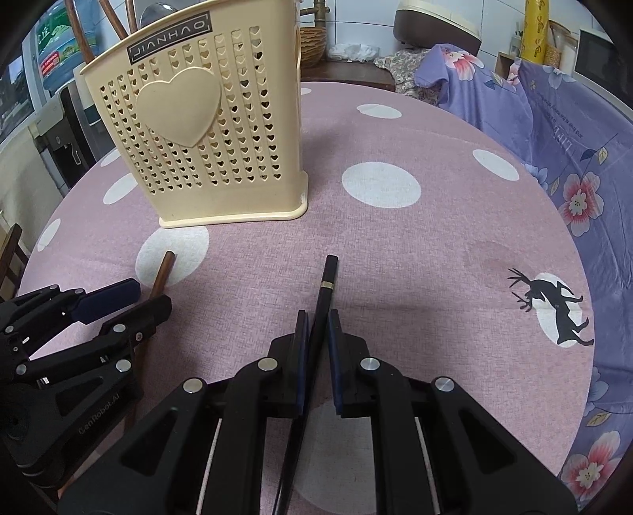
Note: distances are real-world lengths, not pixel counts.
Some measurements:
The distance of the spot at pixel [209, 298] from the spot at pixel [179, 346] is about 4 centimetres.
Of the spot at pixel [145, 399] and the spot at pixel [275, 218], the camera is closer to the spot at pixel [145, 399].
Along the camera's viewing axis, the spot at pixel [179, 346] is 12 centimetres out.
